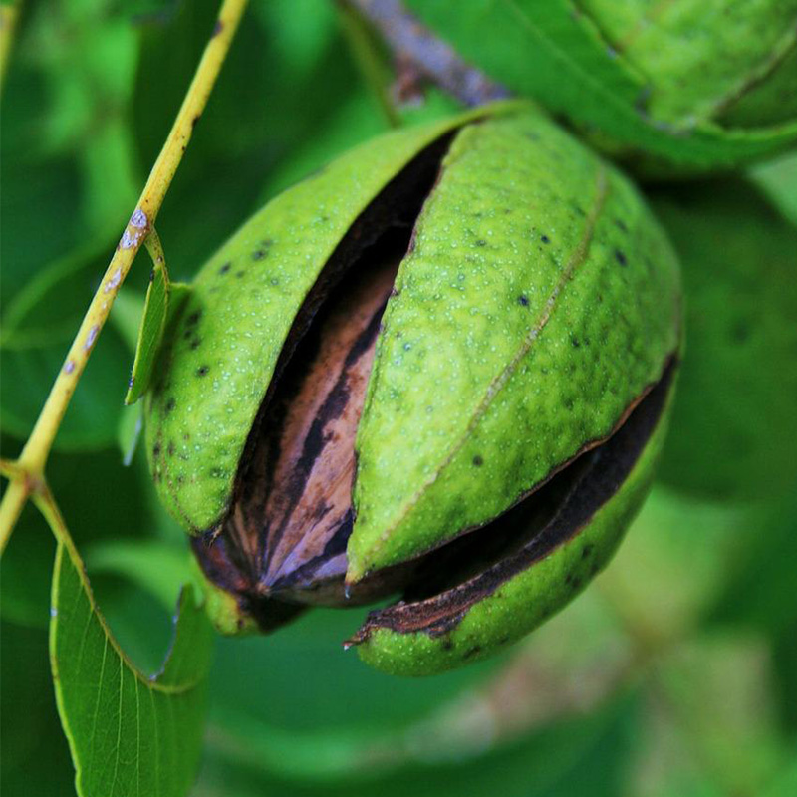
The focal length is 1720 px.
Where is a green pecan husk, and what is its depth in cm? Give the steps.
Pixel: (421, 391)
Edge pixels: (222, 626), (609, 167)
Size in pixels = √((609 − 222)² + (626 − 167)²) = 600 px
Real size ≈ 4.7 cm
Distance from the camera = focal length × real size ÷ size in pixels = 1720 × 4.7 ÷ 600 = 13.5 cm
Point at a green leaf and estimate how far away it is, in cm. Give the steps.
Pixel: (152, 330)
Edge pixels: (132, 402), (164, 264)
Size in pixels = √((164 − 132)² + (402 − 264)²) = 142 px
Real size ≈ 1.1 cm
Distance from the camera = focal length × real size ÷ size in pixels = 1720 × 1.1 ÷ 142 = 13.3 cm
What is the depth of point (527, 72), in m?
0.160
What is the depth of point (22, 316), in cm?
17.5
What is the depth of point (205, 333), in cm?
13.5
